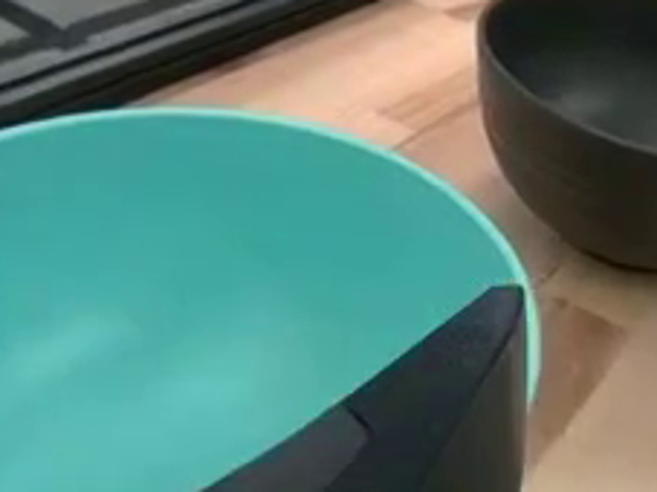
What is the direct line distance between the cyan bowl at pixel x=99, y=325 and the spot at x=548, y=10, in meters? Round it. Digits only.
0.21
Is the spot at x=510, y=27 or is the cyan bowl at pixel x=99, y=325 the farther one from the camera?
spot at x=510, y=27
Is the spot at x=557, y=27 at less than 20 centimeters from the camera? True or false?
False.
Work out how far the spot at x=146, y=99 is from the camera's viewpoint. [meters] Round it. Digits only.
0.42
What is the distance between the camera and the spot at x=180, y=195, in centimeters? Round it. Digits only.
27
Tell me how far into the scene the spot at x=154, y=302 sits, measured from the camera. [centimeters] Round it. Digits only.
27
